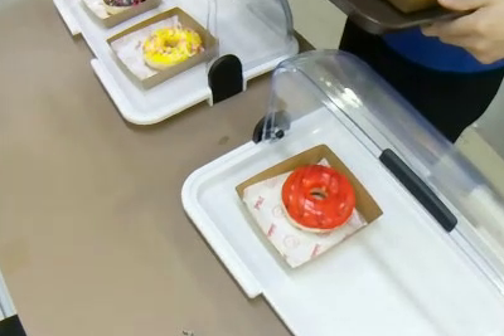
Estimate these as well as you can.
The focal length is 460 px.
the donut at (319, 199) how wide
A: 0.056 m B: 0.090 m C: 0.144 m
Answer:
B: 0.090 m
